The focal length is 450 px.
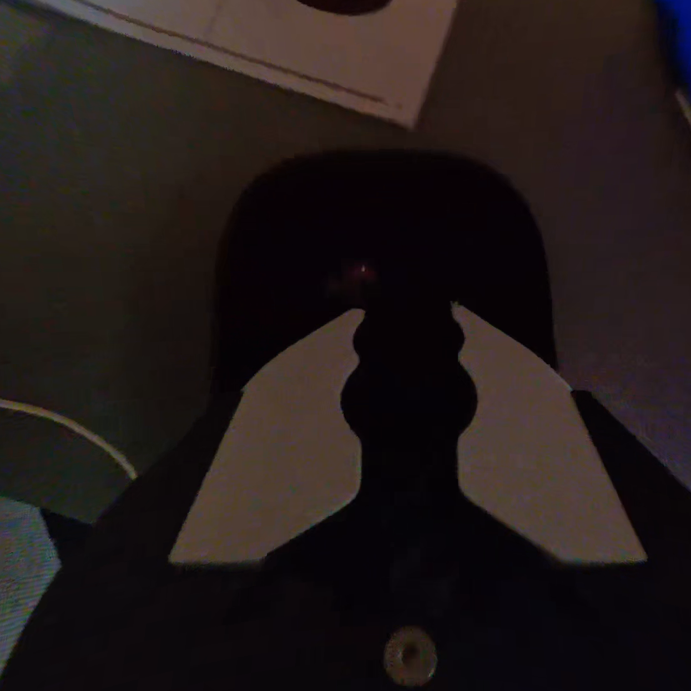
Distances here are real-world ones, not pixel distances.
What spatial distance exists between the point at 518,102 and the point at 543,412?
6.49 inches

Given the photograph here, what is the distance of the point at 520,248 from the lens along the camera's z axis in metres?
0.165

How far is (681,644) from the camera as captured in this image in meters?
0.048

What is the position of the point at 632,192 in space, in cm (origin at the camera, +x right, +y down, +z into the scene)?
(12.5, -6.6, 17.7)

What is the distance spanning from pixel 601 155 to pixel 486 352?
0.141 meters

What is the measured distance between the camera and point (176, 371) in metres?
0.185

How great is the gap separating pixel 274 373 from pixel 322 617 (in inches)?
2.16

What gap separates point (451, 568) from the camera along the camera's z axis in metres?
0.144

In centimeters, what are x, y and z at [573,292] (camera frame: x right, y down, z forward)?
(9.5, -2.2, 17.3)

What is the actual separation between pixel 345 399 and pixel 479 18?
200mm

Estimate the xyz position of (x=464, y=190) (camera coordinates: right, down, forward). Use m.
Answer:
(0.048, -0.061, 0.172)

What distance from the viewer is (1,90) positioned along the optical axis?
210 millimetres

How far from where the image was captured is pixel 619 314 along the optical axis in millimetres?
170

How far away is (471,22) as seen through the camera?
7.74 inches

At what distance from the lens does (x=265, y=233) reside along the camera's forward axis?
176mm

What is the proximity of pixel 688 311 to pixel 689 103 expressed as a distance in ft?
0.317

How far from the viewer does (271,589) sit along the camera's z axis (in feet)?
0.206

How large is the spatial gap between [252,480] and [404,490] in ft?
0.282
